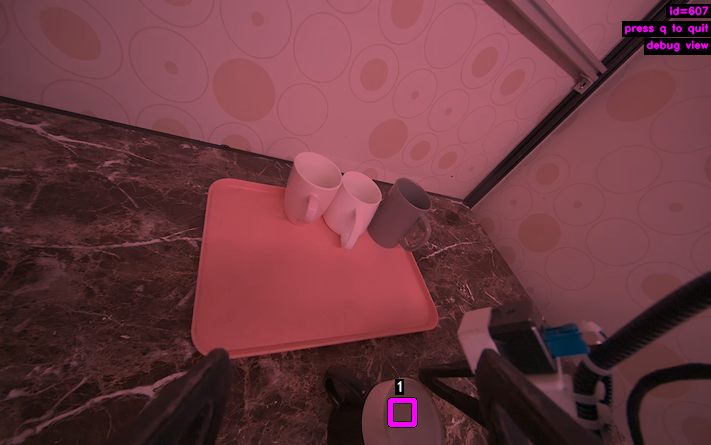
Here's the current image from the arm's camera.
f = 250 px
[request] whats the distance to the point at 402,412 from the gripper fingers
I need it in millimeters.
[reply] 182 mm
